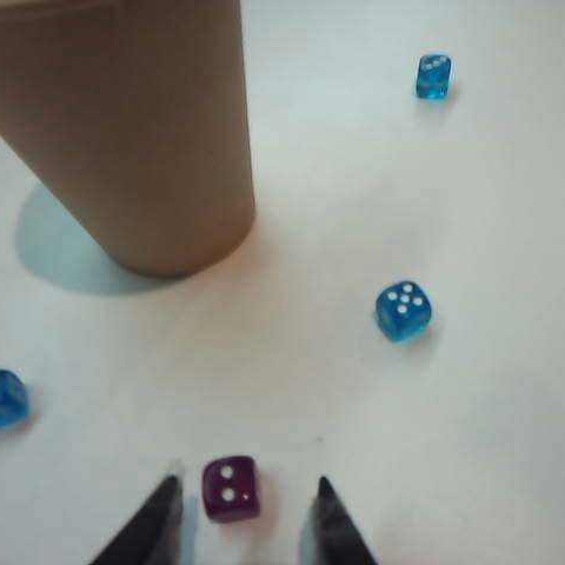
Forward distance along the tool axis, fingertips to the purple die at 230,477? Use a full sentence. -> The fingertips would draw even with the purple die at 230,477 after a forward move of 0.7 inches.
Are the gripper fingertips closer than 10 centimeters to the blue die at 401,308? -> Yes.
